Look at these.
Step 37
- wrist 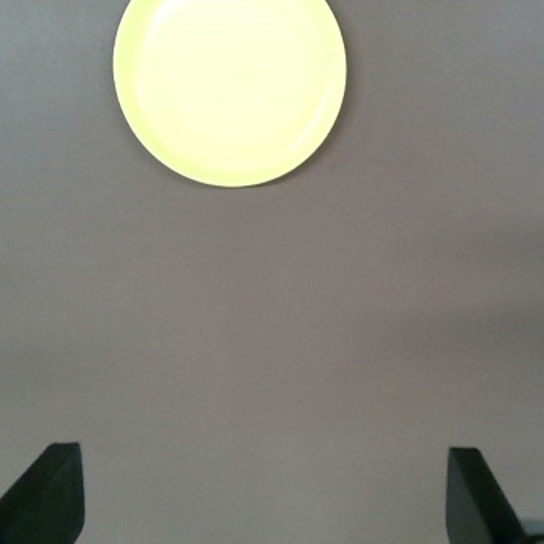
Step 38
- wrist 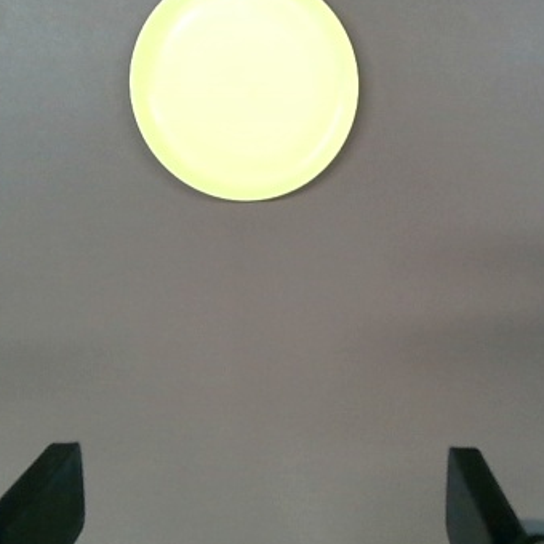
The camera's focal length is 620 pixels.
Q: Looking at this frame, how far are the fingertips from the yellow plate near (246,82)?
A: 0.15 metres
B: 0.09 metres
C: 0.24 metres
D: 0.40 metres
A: D
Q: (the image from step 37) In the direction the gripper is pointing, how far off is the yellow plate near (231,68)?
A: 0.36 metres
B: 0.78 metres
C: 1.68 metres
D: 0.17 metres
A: A
